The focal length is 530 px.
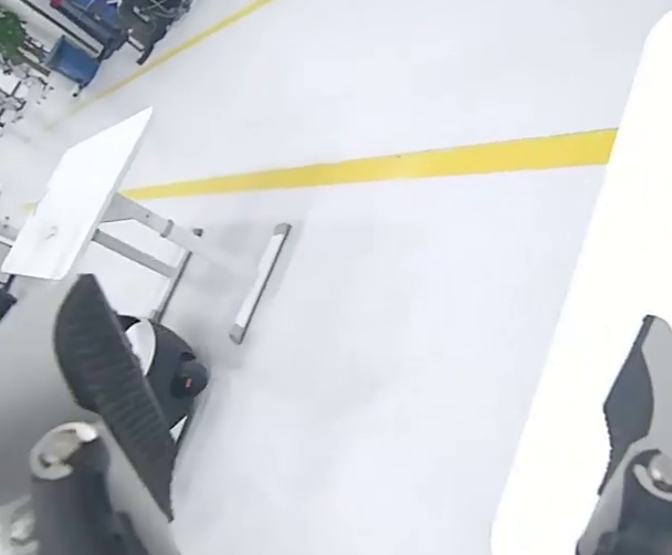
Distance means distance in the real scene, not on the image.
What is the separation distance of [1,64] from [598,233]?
6734 mm

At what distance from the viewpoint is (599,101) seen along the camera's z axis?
1.28 meters

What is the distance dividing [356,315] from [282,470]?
19.23 inches

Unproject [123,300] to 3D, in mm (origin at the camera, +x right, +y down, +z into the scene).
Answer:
(-1065, 114, 2711)

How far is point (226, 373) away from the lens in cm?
188.3

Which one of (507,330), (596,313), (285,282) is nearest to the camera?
(596,313)

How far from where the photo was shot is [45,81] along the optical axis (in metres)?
5.81

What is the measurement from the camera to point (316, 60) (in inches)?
96.81

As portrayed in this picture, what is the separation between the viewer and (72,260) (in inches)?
58.77

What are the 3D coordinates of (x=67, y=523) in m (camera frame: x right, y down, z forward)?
(-0.037, 0.034, 0.072)

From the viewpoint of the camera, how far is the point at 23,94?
6031 millimetres

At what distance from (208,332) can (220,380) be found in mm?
262

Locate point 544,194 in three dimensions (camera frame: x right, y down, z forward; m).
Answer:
(0.514, -0.207, 1.277)

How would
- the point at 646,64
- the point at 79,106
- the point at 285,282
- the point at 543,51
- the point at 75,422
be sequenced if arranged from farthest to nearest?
the point at 79,106 → the point at 285,282 → the point at 543,51 → the point at 646,64 → the point at 75,422

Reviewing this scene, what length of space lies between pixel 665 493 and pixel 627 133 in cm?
50.6

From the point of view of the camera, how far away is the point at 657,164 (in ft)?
1.50

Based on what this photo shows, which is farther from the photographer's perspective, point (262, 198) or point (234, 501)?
point (262, 198)

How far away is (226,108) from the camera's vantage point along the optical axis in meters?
2.98

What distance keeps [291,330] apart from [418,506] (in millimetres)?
754

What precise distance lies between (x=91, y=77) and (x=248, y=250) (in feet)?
14.98

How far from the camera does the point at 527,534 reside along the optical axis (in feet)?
1.32

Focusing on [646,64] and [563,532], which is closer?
[563,532]

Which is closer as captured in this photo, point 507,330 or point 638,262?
point 638,262
